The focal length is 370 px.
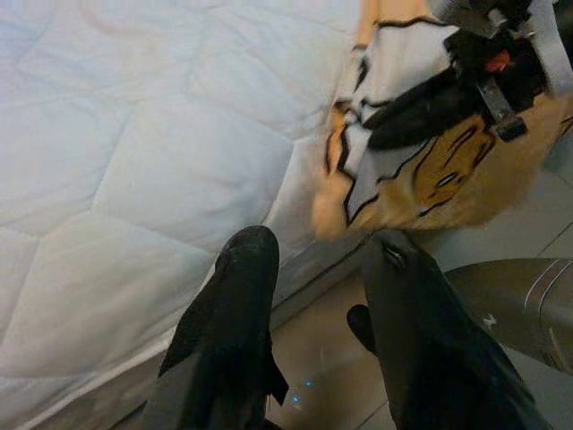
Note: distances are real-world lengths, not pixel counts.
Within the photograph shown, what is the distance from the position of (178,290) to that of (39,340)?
0.287 feet

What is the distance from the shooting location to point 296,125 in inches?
11.21

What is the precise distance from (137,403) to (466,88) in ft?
1.340

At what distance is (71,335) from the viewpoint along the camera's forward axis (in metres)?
0.234

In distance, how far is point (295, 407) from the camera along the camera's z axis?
773 mm

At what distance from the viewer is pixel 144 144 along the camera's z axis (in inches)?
10.06

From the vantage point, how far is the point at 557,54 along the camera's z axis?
0.560 ft

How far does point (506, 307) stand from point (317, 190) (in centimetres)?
21.0

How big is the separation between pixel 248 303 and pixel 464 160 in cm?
35.8

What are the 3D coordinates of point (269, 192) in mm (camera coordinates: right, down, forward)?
(-14, -19, 279)

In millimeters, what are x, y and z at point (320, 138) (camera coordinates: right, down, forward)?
(26, -62, 289)

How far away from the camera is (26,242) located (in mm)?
227

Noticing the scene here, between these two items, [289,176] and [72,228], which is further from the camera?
[289,176]

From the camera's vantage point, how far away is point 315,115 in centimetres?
28.8

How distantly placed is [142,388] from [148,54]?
29.5 centimetres

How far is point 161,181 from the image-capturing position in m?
0.253

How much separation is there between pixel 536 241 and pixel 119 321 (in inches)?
38.58

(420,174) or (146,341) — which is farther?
(420,174)

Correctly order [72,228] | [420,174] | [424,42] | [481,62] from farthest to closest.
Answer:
[420,174] → [424,42] → [72,228] → [481,62]

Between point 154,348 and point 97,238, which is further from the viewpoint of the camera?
point 154,348

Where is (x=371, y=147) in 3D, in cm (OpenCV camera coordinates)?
(6.3, -5.2, 27.6)

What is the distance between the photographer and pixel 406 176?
1.096 ft

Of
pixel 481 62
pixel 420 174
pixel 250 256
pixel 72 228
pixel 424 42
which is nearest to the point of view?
pixel 250 256
